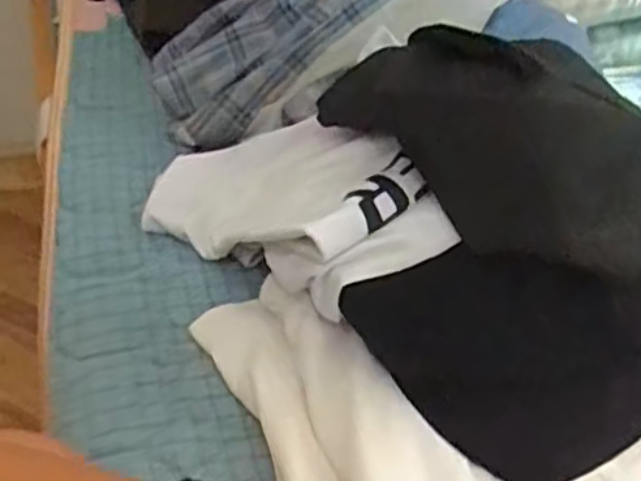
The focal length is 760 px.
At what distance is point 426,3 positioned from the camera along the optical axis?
67.3 centimetres

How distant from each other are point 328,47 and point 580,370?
342 mm

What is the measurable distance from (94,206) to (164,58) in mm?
194

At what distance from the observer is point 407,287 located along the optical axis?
1.540 ft

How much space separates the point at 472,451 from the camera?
48.2 cm

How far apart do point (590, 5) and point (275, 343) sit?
575 mm

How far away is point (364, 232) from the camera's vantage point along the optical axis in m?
0.47

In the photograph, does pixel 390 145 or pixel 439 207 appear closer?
pixel 439 207

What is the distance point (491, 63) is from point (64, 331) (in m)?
0.34

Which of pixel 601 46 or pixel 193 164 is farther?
pixel 601 46

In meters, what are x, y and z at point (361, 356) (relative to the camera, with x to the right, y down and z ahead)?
(0.026, 0.074, 0.487)

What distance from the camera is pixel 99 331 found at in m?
0.52

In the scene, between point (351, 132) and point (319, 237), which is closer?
point (319, 237)

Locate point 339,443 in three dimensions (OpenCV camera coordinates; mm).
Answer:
(11, 120, 453)

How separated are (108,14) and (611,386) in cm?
65.0

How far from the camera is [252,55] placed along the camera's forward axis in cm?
66.3

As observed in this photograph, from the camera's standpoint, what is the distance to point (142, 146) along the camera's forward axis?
2.188 ft

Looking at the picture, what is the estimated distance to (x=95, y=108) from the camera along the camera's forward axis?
2.349 feet

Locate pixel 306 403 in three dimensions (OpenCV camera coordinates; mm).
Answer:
(-9, 101, 474)

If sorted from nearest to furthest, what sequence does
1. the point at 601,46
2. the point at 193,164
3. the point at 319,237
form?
the point at 319,237 → the point at 193,164 → the point at 601,46

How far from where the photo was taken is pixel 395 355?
1.567ft

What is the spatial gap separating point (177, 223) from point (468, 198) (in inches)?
9.23

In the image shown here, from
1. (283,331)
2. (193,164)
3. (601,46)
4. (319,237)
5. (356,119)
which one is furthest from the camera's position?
(601,46)
